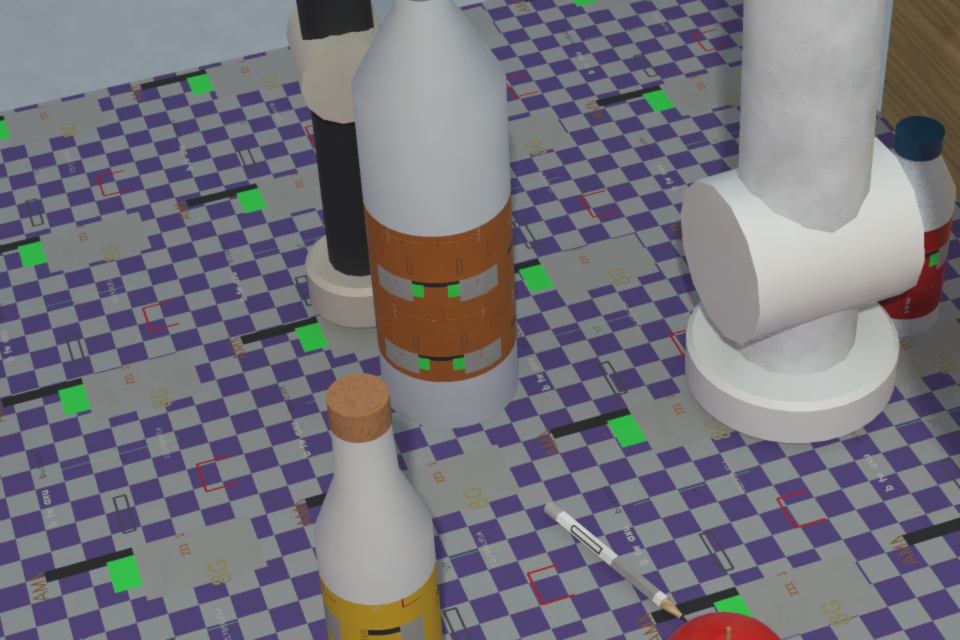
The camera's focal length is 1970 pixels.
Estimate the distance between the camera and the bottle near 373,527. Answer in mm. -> 955 millimetres
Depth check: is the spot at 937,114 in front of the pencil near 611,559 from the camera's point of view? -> no
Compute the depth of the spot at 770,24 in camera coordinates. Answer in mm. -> 1061 millimetres
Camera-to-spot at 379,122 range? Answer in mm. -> 1091 millimetres
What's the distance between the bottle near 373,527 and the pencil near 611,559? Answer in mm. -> 226 millimetres
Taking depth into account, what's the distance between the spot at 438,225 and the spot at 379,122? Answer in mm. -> 74 millimetres
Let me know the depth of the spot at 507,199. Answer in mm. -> 1155 millimetres
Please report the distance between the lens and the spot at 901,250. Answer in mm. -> 1154 millimetres
